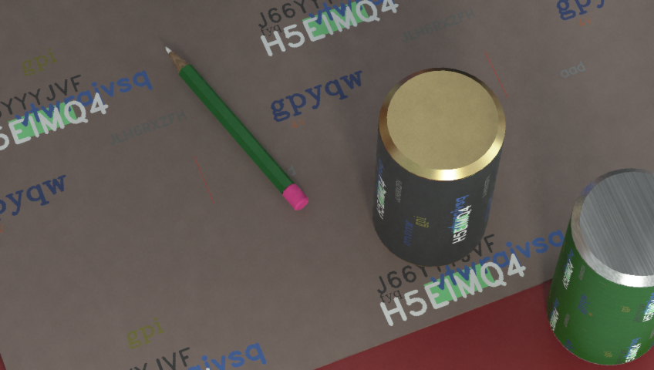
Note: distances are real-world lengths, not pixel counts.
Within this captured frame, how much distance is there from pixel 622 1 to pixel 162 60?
28.0 cm

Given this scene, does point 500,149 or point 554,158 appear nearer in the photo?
point 500,149

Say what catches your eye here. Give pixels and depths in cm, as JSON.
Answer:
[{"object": "can", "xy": [436, 166], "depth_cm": 102.7}]

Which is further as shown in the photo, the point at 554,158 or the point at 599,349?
the point at 554,158

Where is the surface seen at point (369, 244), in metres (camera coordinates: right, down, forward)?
(0.024, 0.034, 1.141)

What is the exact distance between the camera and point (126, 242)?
3.739ft

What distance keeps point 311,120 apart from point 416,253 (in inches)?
4.41

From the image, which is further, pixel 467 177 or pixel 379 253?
pixel 379 253

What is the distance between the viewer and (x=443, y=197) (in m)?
1.05

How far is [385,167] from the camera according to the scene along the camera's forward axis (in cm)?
105.4

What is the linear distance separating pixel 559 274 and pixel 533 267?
0.232 ft

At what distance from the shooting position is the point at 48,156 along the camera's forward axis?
1162 mm

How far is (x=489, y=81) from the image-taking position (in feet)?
3.89

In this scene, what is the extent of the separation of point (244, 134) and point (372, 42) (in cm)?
10.1

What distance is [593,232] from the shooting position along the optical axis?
101.2 centimetres

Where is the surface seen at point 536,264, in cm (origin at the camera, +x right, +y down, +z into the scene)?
(11.9, 4.5, 113.7)

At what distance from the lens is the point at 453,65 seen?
1191 mm

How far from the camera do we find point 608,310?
103.7 cm
